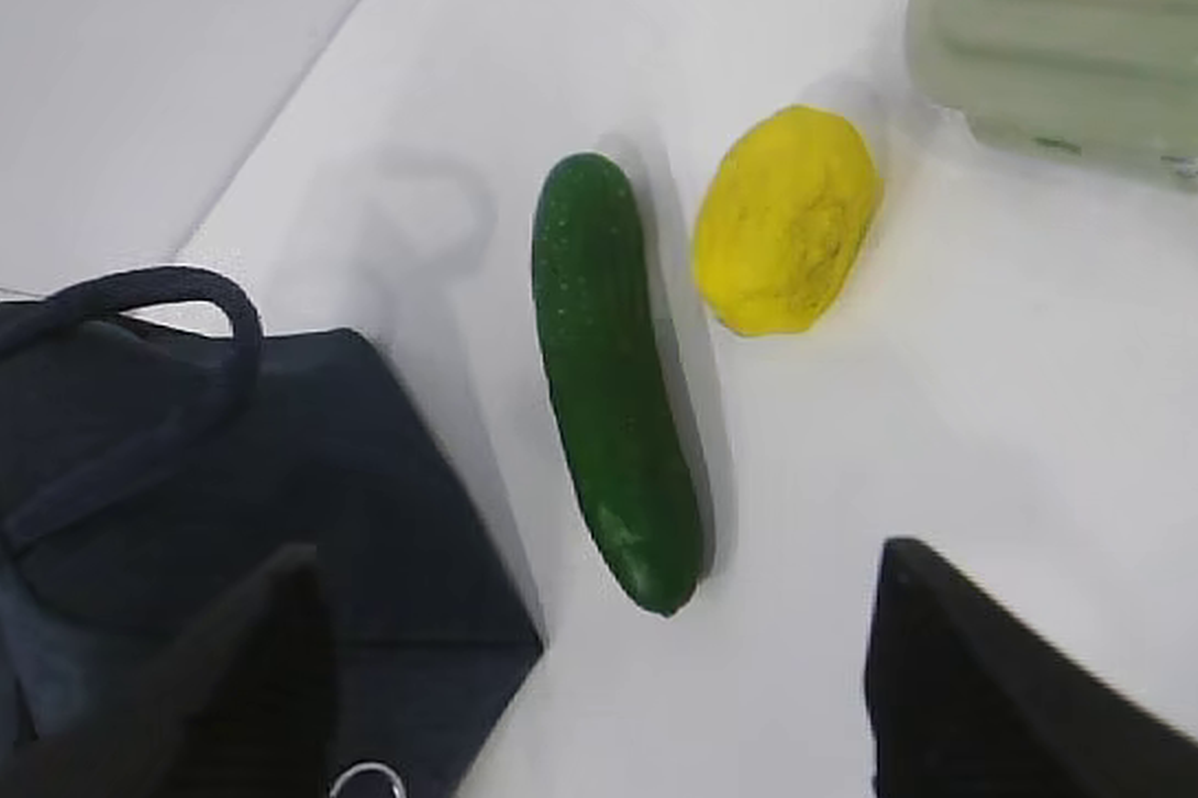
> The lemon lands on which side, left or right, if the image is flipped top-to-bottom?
Right
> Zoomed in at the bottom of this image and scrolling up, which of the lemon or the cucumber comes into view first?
The cucumber
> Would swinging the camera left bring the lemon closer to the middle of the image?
No
